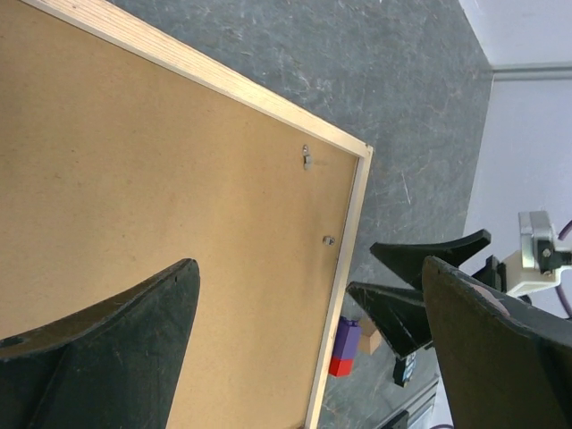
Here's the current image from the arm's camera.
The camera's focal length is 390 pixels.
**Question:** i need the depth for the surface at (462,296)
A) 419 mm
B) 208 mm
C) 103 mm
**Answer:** C)

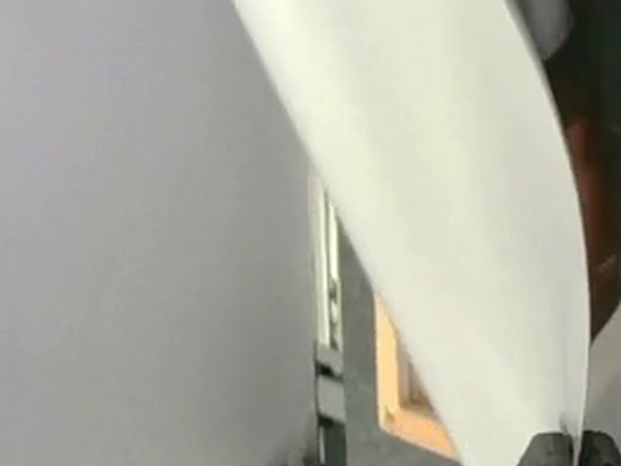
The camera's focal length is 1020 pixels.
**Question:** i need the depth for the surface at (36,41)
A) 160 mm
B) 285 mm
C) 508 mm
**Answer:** C)

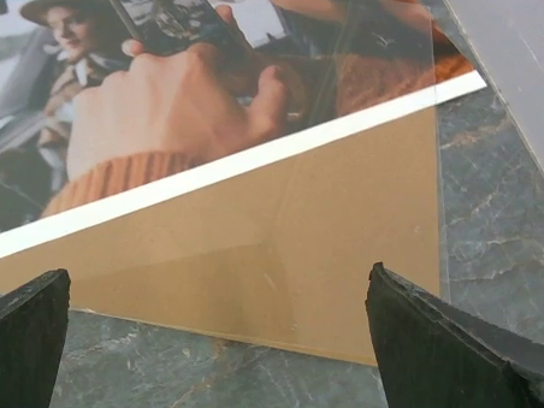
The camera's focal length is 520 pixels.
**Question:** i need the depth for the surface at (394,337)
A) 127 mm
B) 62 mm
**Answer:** A)

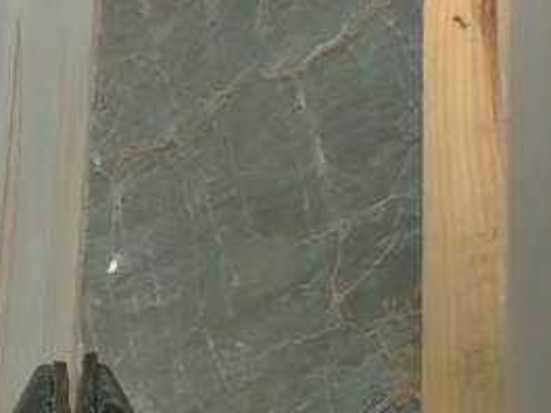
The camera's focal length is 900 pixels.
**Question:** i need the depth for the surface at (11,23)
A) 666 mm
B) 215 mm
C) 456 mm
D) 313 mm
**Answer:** D)

